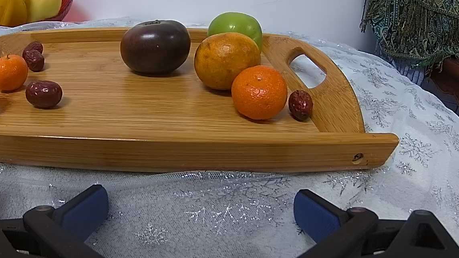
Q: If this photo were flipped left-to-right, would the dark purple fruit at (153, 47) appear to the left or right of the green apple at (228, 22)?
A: right
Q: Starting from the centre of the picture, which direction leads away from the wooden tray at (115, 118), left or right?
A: right
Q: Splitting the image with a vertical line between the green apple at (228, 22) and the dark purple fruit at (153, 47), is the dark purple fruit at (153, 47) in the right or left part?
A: left
